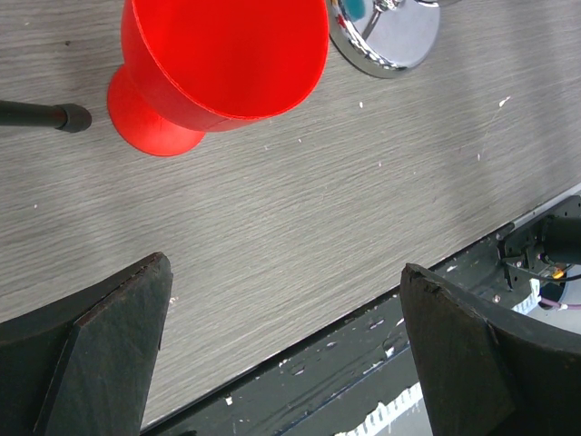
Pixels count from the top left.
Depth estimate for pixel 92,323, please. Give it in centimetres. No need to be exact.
Close to 9 cm.
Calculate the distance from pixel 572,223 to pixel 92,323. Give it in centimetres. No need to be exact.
I'd say 58 cm.
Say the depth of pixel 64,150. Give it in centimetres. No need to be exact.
Depth: 27 cm.
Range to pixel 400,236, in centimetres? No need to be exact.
About 42 cm from the camera.
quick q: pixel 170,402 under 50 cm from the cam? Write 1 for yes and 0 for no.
1
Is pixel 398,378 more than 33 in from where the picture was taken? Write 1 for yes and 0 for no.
0
